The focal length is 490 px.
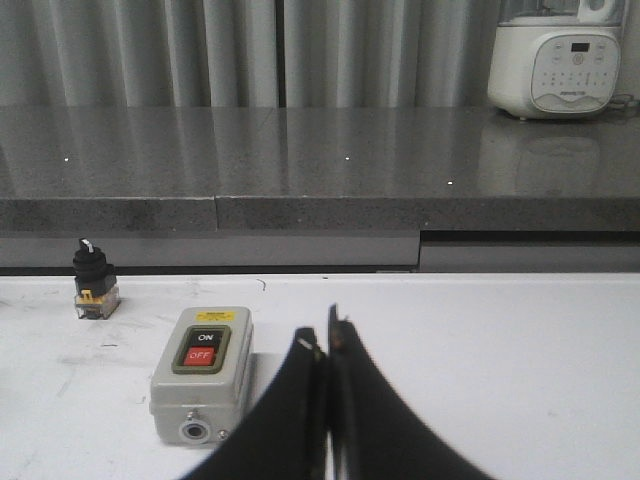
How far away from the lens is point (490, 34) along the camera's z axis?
1.06 meters

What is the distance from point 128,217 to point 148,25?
2.299 feet

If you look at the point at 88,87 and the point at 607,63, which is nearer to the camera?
the point at 607,63

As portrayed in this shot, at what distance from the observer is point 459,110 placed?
1.04m

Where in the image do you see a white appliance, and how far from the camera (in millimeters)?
(559, 59), 837 millimeters

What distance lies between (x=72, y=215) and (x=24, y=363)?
6.63 inches

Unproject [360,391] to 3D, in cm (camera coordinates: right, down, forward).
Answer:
(0.7, 2.7, 8.3)

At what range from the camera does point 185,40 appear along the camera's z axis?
1.07 metres

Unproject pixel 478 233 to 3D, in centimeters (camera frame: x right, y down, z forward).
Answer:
(17.9, 0.6, 54.7)

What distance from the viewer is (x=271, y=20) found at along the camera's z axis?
1.04 metres

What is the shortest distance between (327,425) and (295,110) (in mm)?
1004

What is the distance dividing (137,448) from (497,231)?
410 mm

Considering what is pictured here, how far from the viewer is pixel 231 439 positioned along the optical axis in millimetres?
71

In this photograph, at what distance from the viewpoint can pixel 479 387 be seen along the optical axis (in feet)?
1.26

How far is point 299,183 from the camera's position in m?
0.57

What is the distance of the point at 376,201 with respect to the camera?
519 mm

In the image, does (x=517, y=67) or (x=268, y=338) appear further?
(x=517, y=67)

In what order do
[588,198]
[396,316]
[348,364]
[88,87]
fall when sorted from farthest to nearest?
1. [88,87]
2. [588,198]
3. [396,316]
4. [348,364]
